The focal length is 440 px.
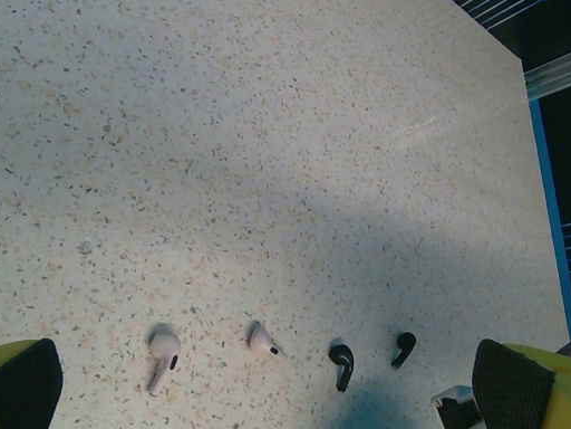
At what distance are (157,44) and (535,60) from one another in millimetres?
700

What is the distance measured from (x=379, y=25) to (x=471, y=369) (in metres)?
0.367

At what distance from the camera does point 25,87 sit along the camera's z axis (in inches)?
8.70

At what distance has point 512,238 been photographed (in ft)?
1.850

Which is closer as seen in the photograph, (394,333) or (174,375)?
(174,375)

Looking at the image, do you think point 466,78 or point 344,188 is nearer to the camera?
point 344,188

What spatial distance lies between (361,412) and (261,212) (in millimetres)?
168

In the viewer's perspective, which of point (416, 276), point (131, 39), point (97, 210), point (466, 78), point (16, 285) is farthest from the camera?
point (466, 78)

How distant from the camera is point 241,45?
0.330 meters

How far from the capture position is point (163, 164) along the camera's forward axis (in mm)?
266

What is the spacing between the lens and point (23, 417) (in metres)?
0.081

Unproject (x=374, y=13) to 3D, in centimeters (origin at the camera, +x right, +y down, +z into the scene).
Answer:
(9.5, -21.6, 46.7)

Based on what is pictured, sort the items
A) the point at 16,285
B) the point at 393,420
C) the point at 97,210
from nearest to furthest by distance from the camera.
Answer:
the point at 16,285
the point at 97,210
the point at 393,420

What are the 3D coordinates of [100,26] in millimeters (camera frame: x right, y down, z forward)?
(-113, -115, 256)

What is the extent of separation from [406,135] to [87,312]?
35.3 centimetres

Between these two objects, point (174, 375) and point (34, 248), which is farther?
point (174, 375)

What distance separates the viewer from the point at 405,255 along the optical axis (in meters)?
0.409

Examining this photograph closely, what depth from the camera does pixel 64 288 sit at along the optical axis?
0.703 ft

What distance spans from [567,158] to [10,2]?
0.789 meters

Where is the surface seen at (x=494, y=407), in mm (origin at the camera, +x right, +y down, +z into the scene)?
(43, 40, 93)

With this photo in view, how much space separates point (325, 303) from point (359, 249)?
0.206ft

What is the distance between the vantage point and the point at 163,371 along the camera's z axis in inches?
9.12

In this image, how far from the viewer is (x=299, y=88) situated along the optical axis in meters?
0.362
